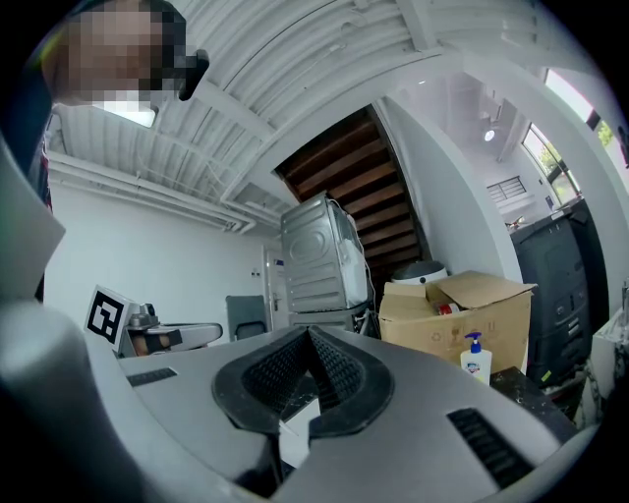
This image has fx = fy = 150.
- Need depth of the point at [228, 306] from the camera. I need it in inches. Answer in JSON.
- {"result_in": 69.5}
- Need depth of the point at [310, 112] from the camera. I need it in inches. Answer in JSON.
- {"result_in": 38.2}
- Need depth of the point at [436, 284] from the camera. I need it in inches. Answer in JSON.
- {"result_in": 27.2}
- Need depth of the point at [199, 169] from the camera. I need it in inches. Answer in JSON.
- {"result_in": 56.4}
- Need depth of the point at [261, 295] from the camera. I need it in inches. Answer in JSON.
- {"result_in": 87.9}
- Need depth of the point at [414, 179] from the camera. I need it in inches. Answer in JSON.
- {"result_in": 56.2}
